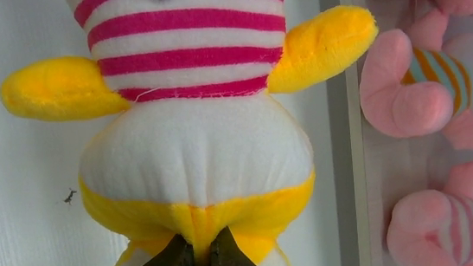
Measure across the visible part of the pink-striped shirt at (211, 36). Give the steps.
Physical size ≈ 7.0 cm
Edges: (87, 36), (284, 36)
Size in the image = 284 - 87 = 197 px
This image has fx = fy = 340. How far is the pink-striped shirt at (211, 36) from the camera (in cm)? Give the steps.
Depth = focal length × physical size / size in the image = 340 × 7.0 / 197 = 12.1 cm
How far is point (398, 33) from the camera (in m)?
0.27
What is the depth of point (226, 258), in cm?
9.6
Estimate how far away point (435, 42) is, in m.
0.31
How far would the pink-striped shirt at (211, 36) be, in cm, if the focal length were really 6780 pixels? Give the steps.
Depth = focal length × physical size / size in the image = 6780 × 7.0 / 197 = 240.9 cm
